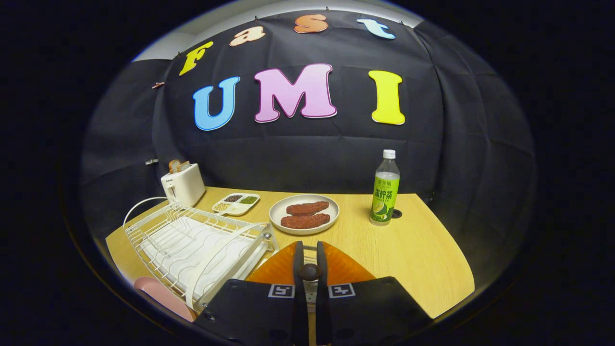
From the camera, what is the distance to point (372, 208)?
37.5 cm

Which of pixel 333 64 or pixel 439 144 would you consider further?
pixel 439 144

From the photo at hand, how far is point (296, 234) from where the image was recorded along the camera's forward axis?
0.360 metres

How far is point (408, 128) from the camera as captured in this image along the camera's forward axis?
0.555m

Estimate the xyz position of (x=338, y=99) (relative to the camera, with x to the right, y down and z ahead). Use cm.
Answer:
(10.6, -36.4, 54.1)

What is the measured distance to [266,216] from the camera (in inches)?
17.24

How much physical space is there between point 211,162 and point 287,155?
411mm

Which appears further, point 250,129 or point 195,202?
point 250,129

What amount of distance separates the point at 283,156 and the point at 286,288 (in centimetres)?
61.6

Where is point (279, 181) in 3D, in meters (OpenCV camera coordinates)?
(-0.143, 0.013, 0.685)

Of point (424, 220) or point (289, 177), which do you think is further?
point (289, 177)

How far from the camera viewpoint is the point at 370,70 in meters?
0.476

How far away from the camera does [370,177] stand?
64.2 centimetres

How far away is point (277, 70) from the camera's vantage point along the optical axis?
50.6cm

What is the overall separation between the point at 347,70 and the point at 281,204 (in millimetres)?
653

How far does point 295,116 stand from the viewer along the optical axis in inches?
22.82

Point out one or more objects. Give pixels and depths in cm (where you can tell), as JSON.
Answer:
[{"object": "green bottle", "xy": [385, 192], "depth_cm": 33.0}, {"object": "wooden table", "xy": [413, 249], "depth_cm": 25.4}, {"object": "toaster", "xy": [185, 185], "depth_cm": 45.0}, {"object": "orange ribbed plate", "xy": [347, 266], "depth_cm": 8.7}, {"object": "white wire dish rack", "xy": [192, 240]}, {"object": "thin spoon", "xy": [310, 271]}]

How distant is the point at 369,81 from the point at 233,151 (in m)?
0.696
